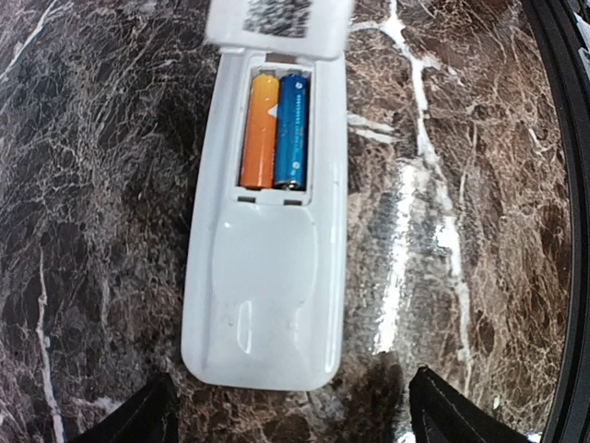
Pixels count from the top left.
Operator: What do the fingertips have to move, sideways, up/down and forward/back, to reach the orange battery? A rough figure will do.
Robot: left: 1 cm, up: 8 cm and forward: 4 cm
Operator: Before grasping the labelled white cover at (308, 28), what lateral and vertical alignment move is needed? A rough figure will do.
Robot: right: 0 cm and up: 10 cm
